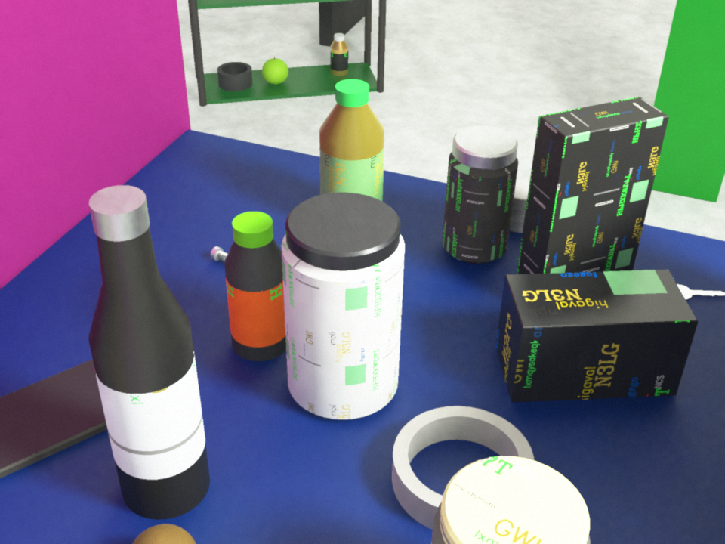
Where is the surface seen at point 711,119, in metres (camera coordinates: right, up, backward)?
(0.803, 0.352, -2.107)

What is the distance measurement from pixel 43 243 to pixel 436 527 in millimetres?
527

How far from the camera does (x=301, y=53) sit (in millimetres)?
2910

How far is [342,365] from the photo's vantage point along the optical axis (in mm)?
644

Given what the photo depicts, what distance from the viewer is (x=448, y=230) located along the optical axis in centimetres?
83.7

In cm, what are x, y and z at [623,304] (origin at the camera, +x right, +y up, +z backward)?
(19.3, -2.4, -67.7)

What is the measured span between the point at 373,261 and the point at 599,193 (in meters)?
0.23

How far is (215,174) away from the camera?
3.177ft

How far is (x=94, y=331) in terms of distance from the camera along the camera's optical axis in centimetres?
53.3

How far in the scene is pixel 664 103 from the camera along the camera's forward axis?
2127 millimetres

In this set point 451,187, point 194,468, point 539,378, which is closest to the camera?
point 194,468

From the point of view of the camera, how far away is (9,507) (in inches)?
24.18

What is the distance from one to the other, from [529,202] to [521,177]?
5.197 feet

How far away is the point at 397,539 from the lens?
1.961 ft

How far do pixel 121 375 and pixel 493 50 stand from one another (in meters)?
2.60

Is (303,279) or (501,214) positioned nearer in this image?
(303,279)

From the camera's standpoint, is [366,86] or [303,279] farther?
[366,86]
